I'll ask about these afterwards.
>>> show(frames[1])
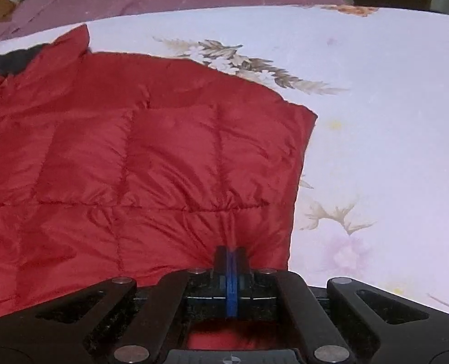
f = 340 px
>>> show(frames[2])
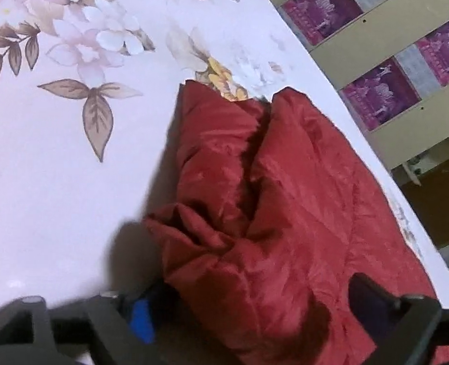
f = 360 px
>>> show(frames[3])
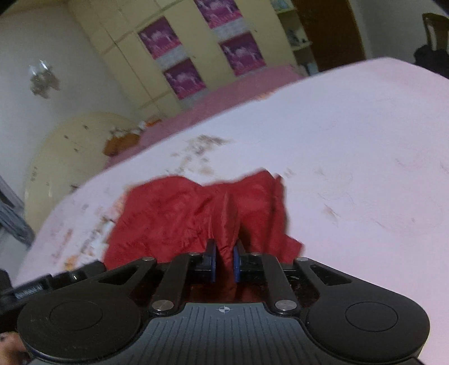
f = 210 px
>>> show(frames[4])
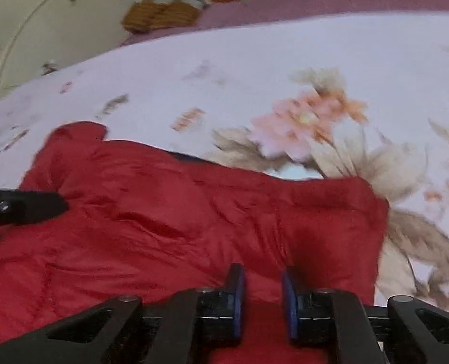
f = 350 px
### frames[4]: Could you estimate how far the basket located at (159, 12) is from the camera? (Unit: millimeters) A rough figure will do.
around 1630 millimeters

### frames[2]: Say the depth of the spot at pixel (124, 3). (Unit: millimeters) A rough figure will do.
around 250 millimeters

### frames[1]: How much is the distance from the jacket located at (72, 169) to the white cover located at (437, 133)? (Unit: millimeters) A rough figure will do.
around 257 millimeters

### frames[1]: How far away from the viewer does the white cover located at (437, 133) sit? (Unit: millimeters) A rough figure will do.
around 220 millimeters

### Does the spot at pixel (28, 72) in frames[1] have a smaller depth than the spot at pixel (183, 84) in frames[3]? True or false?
true

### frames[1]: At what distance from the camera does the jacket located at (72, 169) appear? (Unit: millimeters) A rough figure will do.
around 196 millimeters

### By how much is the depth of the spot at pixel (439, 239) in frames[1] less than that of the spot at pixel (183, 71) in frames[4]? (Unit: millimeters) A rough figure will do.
223 millimeters

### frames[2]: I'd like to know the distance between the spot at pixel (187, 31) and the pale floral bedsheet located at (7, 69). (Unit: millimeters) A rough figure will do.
around 197 millimeters

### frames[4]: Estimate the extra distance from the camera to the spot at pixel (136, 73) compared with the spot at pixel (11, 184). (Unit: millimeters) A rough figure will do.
around 99 millimeters

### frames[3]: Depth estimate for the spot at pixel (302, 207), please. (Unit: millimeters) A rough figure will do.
around 230 millimeters

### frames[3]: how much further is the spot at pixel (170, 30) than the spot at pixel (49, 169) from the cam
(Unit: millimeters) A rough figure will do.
around 606 millimeters

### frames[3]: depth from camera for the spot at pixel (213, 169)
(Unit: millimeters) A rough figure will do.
around 376 millimeters

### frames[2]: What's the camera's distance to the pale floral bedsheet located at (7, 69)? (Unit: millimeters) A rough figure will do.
around 142 millimeters

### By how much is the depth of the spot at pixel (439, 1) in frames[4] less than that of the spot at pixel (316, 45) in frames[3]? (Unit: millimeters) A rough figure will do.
1122 millimeters

